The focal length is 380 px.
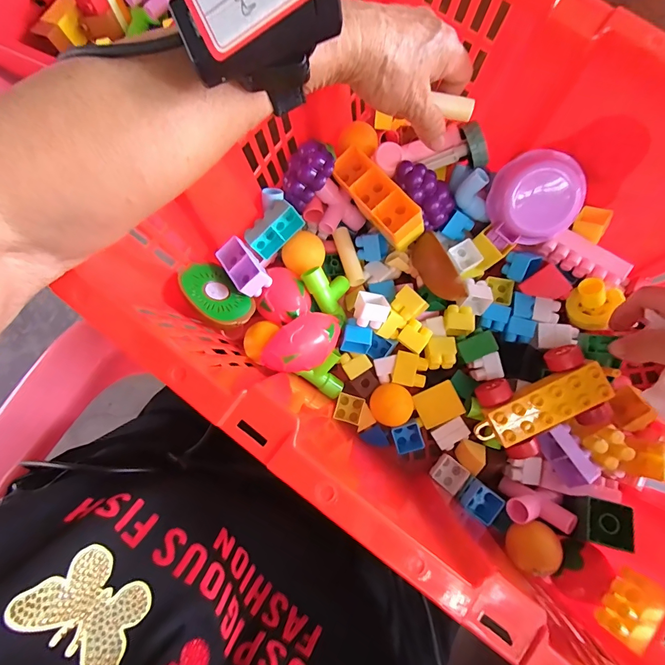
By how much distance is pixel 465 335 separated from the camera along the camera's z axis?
333 millimetres

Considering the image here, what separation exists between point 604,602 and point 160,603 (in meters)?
0.298

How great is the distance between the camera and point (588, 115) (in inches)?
11.23

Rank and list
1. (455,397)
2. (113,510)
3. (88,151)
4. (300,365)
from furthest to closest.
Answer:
(455,397) → (300,365) → (113,510) → (88,151)

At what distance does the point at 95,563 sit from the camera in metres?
0.180

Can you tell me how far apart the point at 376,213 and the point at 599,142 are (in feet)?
0.595

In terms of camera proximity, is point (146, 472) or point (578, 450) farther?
point (578, 450)

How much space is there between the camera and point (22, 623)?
0.148 meters

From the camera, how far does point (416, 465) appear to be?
13.53 inches

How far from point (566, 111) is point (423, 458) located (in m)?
0.305

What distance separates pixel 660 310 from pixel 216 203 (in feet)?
1.104

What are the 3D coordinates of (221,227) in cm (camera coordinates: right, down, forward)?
(-9.2, -8.7, 31.4)

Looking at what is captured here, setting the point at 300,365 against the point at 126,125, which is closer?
the point at 126,125

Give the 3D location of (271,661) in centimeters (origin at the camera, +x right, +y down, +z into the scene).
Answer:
(-3.2, 17.4, 20.0)

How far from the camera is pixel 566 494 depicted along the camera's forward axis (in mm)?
312

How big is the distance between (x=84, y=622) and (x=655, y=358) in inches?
14.15

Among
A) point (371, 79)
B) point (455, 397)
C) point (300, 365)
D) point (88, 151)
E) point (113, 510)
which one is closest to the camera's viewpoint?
point (88, 151)

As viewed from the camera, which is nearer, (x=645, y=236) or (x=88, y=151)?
(x=88, y=151)

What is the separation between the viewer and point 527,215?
31.0 cm

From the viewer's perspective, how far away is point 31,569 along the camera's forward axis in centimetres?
15.6

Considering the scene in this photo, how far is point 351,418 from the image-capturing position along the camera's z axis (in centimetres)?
34.6

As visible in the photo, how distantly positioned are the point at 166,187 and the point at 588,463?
1.170 ft

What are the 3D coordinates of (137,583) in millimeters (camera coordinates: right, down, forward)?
(-96, 123, 186)
